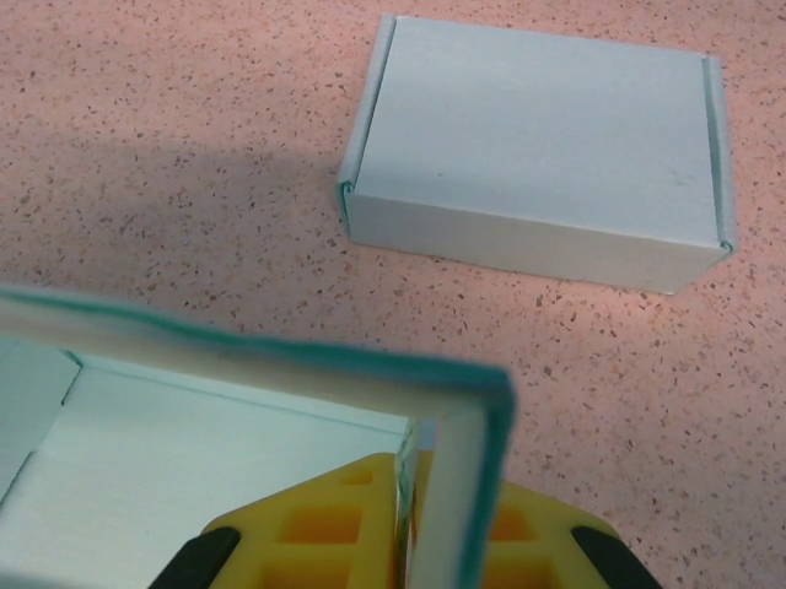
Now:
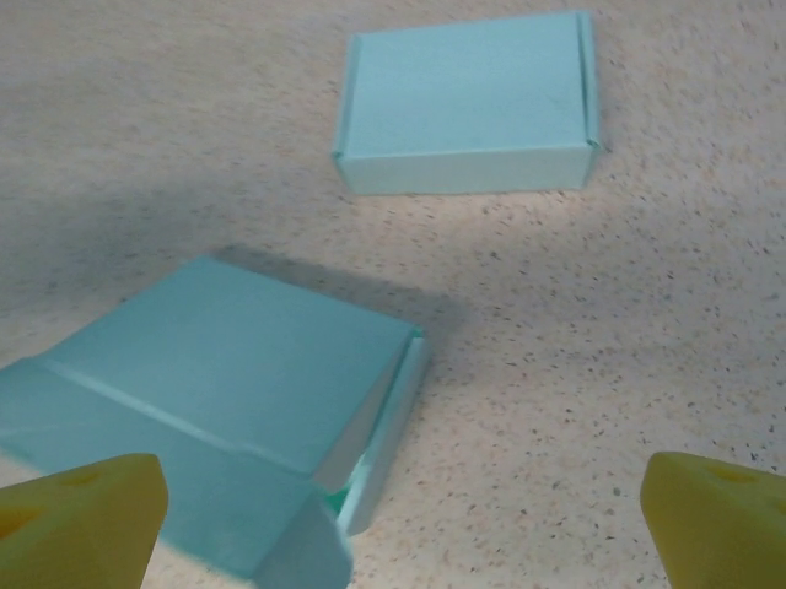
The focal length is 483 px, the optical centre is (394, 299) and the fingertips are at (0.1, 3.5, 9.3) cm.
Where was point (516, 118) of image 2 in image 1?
[620, 185]
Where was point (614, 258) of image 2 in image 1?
[713, 405]
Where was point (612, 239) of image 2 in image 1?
[711, 377]
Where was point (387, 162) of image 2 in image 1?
[420, 211]
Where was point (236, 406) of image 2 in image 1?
out of view
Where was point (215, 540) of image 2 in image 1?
out of view
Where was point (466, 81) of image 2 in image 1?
[548, 117]
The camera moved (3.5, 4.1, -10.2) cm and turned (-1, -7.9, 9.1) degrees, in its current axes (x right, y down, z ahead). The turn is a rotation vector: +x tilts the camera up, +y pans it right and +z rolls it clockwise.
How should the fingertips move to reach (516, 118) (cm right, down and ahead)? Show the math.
In image 1: (620, 185)
Lens distortion: small
Without the rotation = (620, 185) rotated by (1, 7.9, -9.1) degrees = (684, 124)
Parallax in x = 684 - 516 = 168 px
Pixels from centre = 684 - 394 = 290 px
Depth = (focal length * move right - pixels from centre * move ahead) / parallax = (483 * 3.5 - 290 * (-10.2)) / 168 = (1690.5 - (-2958)) / 168 = 4648.5 / 168 = 27.7 cm
Right of the camera = (x - centre x) * depth / focal length = (516 - 394) * 27.7 / 483 = 7.0 cm
Down from the camera = (y - centre y) * depth / focal length = (118 - 299) * 27.7 / 483 = -10.4 cm
From the fingertips = (right, down, depth) - fingertips = (7.0, -10.4, 27.7) - (0.1, 3.5, 9.3) = (6.9, -13.9, 18.4) cm
Would the fingertips close on that exact spot? no
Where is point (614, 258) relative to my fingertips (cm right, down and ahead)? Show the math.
In image 1: (713, 405)
Lens distortion: small
Without the rotation = (713, 405) rotated by (1, 7.9, -9.1) degrees = (832, 345)
Parallax in x = 832 - 614 = 218 px
Pixels from centre = 832 - 394 = 438 px
Depth = (focal length * move right - pixels from centre * move ahead) / parallax = (483 * 3.5 - 438 * (-10.2)) / 218 = (1690.5 - (-4467.6)) / 218 = 6158.1 / 218 = 28.2 cm
Right of the camera = (x - centre x) * depth / focal length = (614 - 394) * 28.2 / 483 = 12.8 cm
Down from the camera = (y - centre y) * depth / focal length = (258 - 299) * 28.2 / 483 = -2.4 cm
From the fingertips = (right, down, depth) - fingertips = (12.8, -2.4, 28.2) - (0.1, 3.5, 9.3) = (12.7, -5.9, 18.9) cm
Would the fingertips close on that exact spot? no
